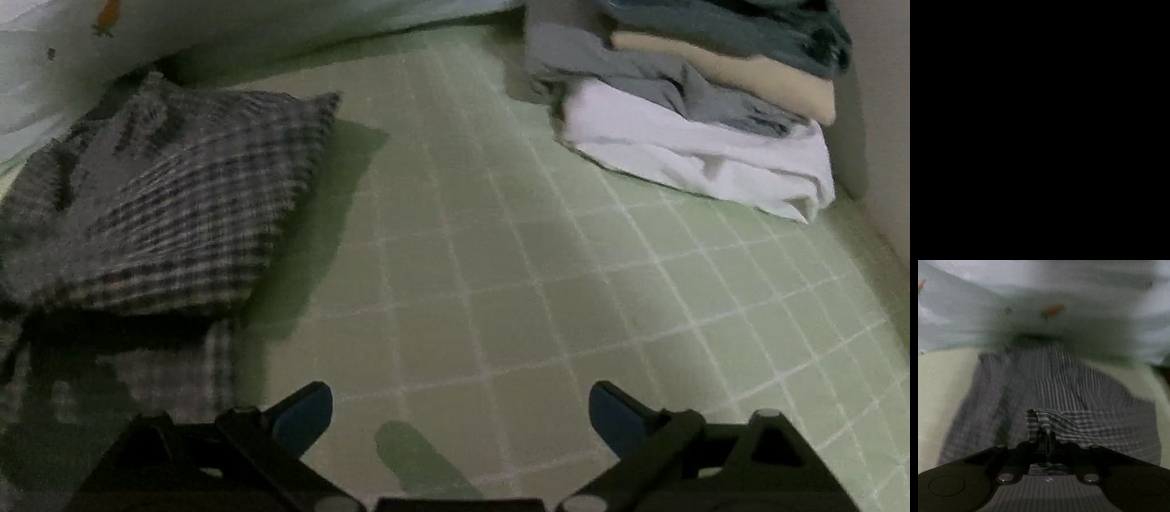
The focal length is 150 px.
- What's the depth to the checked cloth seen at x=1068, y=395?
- 28.0 cm
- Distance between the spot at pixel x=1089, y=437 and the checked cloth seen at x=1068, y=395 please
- 9.2 cm
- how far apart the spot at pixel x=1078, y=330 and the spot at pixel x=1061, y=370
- 14.0 cm
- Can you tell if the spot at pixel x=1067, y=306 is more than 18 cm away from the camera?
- yes
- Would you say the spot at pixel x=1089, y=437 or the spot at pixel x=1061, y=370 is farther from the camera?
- the spot at pixel x=1061, y=370
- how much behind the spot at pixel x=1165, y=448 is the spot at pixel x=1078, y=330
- 15.3 cm
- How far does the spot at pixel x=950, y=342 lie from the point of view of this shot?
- 44.4 cm
